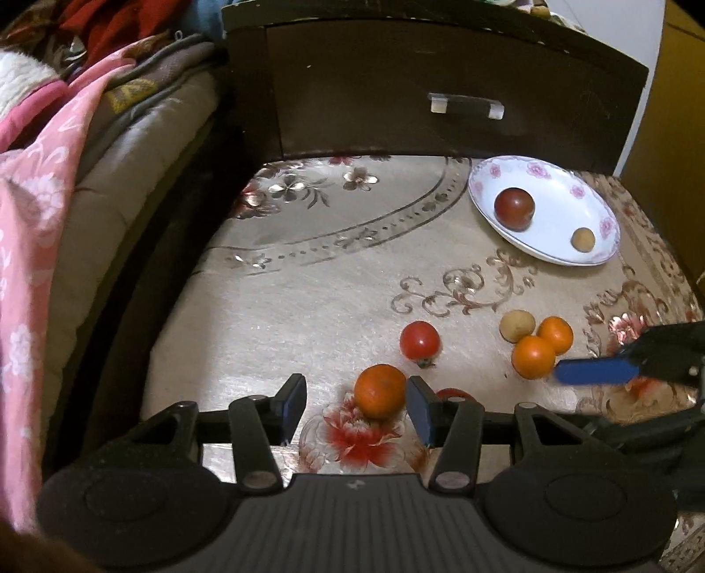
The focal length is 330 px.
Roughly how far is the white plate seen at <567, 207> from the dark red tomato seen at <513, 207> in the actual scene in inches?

I get 4.3 inches.

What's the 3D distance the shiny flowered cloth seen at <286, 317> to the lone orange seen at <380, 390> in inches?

That's roughly 3.9 inches.

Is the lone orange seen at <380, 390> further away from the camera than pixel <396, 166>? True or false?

false

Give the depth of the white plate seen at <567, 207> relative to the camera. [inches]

Close to 12.4 inches.

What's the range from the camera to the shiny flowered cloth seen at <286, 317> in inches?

9.9 inches from the camera.

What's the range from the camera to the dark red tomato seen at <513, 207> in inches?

Its depth is about 10.9 inches.

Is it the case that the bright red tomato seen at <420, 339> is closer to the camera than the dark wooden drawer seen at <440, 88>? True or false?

true

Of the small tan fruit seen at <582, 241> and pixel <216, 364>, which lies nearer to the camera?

pixel <216, 364>

